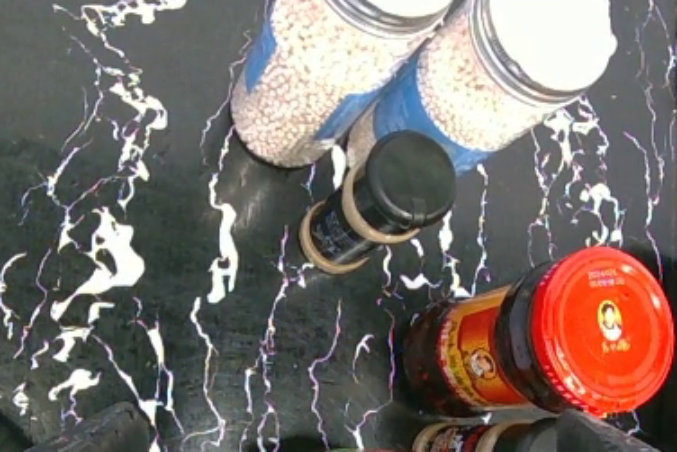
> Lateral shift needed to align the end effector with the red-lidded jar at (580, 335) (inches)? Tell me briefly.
Roughly 3.3 in to the right.
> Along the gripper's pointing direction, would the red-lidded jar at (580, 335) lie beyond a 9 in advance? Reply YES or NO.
NO.
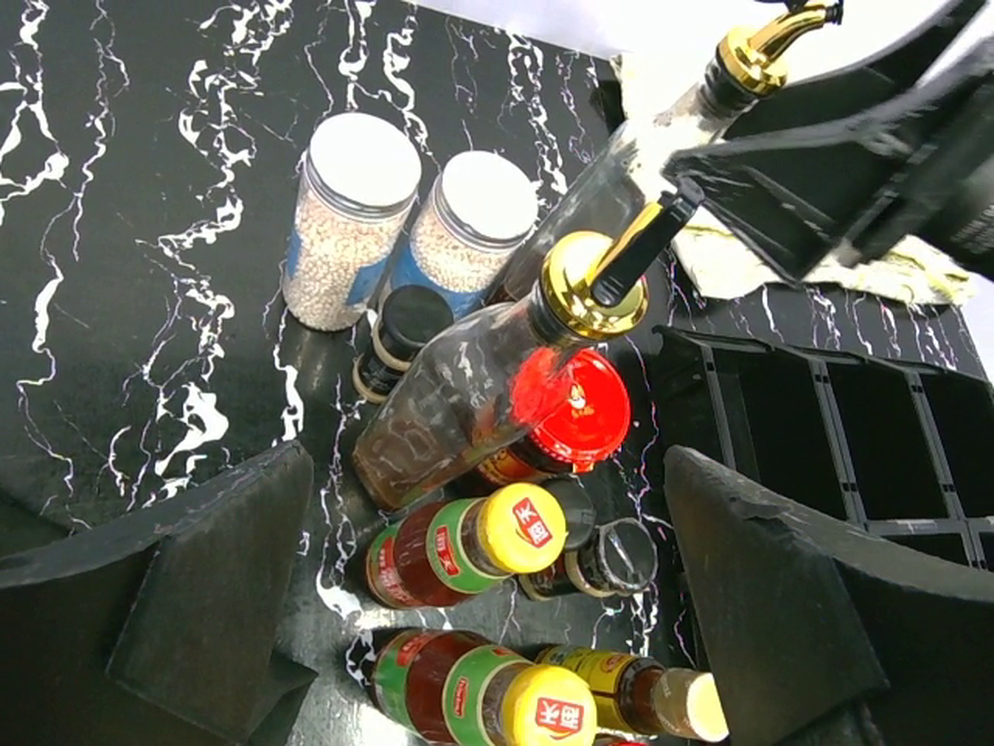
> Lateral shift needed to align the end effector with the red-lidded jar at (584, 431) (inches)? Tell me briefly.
Roughly 1.8 in to the right.
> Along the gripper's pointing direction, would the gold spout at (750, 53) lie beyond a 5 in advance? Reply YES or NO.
YES.
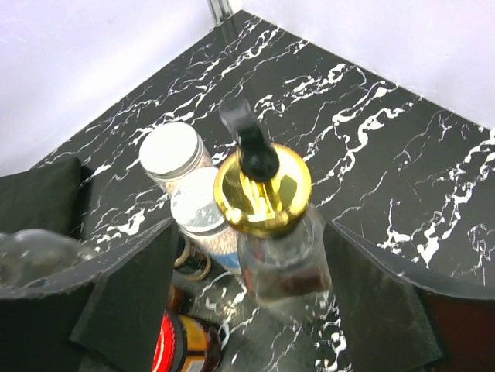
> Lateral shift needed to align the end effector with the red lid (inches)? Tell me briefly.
Roughly 2.2 in to the left.
